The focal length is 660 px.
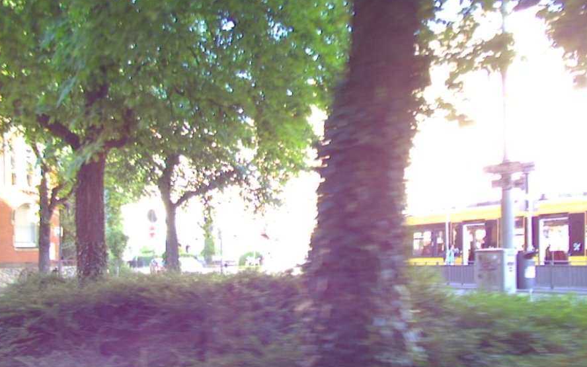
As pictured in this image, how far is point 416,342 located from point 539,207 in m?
12.3

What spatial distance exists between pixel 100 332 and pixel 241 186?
17111mm

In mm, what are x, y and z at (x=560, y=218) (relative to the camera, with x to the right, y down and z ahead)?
(10101, 1315, 25243)

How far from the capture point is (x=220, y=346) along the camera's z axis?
228 inches

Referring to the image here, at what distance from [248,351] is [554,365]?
2.57 meters

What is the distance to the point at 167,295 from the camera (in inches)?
261

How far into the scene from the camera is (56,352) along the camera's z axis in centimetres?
620

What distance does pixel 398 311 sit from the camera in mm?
4323

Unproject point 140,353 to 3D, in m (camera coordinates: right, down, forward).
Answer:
(-1.53, 1.65, 6.44)

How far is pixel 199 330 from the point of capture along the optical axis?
19.5 ft

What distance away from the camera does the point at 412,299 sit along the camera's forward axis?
4363mm

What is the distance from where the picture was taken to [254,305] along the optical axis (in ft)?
22.7

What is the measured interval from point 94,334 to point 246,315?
5.27 feet

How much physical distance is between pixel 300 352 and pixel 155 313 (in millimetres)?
2417

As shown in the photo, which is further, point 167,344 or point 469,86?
point 167,344

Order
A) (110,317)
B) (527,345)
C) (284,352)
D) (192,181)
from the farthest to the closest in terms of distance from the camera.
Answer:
(192,181), (110,317), (284,352), (527,345)

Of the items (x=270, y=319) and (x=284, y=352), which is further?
(x=270, y=319)

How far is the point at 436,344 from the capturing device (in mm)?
4763

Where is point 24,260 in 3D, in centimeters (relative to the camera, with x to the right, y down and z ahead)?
(-1486, 413, 3589)

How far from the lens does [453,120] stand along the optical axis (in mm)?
4770

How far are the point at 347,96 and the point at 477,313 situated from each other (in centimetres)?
297

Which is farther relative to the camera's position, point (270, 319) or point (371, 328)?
point (270, 319)

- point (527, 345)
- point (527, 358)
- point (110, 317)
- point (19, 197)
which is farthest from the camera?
point (19, 197)
